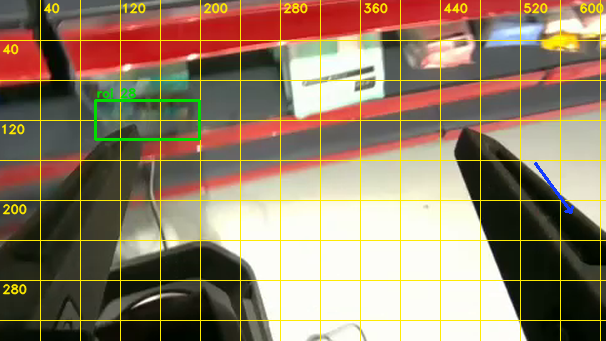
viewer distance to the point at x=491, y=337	117.2 centimetres
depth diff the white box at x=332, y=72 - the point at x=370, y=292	-42.0 centimetres
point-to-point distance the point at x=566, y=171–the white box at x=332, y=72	105.2 centimetres
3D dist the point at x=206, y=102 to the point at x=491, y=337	99.7 centimetres
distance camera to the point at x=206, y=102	68.5 centimetres
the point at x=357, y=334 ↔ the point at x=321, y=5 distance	95.4 centimetres
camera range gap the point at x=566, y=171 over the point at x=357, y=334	29.3 centimetres
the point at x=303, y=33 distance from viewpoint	35.1 centimetres
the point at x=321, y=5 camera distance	33.1 centimetres
